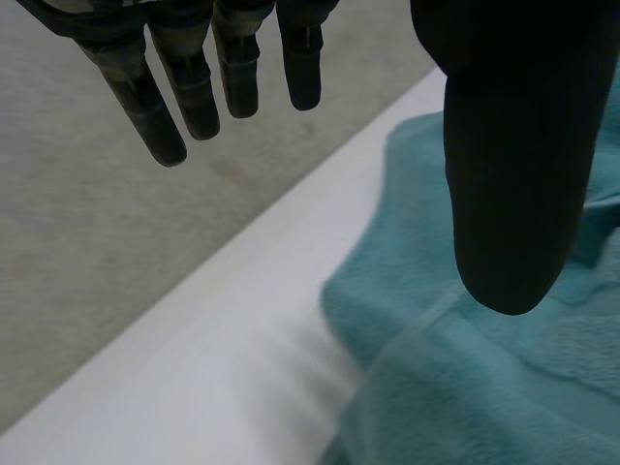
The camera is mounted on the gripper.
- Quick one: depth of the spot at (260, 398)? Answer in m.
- 0.40 metres.
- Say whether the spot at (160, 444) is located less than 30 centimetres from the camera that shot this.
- No.
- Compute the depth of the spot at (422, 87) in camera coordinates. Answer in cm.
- 83 centimetres.
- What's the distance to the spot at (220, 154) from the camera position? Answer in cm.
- 66 centimetres.
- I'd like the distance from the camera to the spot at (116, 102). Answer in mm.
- 571 millimetres.
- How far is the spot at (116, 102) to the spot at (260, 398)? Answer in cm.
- 48 centimetres.
